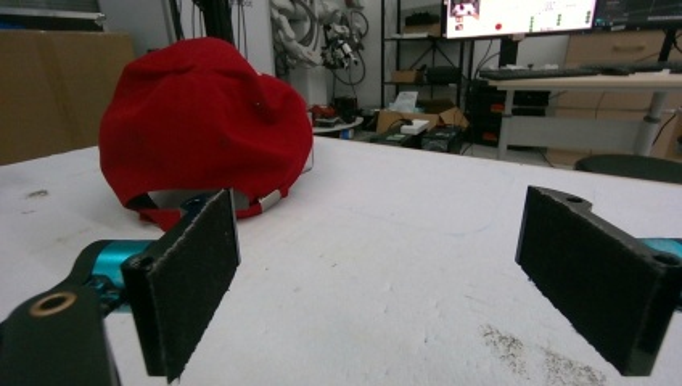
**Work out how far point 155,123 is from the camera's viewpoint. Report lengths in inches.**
10.3

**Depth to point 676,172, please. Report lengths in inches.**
37.9

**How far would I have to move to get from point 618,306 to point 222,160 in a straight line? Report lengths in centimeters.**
25.8

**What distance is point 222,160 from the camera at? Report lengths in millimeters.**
275

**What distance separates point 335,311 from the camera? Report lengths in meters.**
0.192

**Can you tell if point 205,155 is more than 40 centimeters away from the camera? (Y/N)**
N

